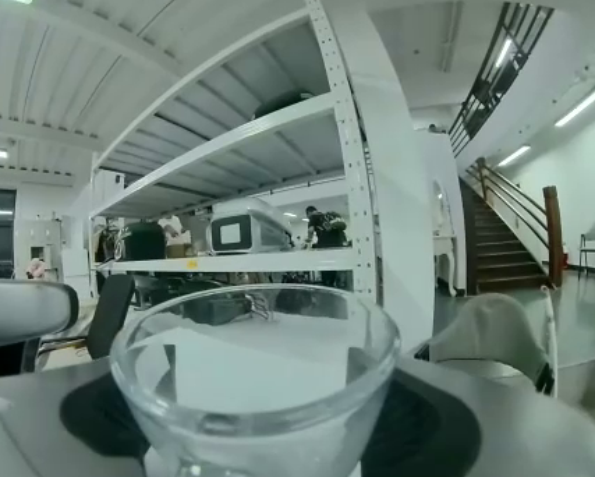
Q1. What's the length of the vector from the spot at pixel <287, 88> to the spot at pixel <322, 158>?
A: 70.2 centimetres
B: 26.5 centimetres
C: 16.3 centimetres
D: 43.1 centimetres
A1. D

Q2. What's the length of the vector from the spot at pixel <222, 113> to the spot at pixel <151, 209>?
A: 198.9 centimetres
B: 90.9 centimetres
A2. B

Q3. What's the length of the vector from the spot at pixel <184, 211> to the spot at pixel <447, 179>?
A: 298.4 centimetres
B: 168.7 centimetres
A3. A

Q4. Order the spot at pixel <386, 108> and the spot at pixel <184, 211> by distance to the camera: which is closest?
A: the spot at pixel <386, 108>
B: the spot at pixel <184, 211>
A4. A

Q5. Give me the depth of the spot at pixel <447, 179>.
A: 240.9 centimetres
B: 483.7 centimetres
C: 971.0 centimetres
D: 120.0 centimetres
A5. A

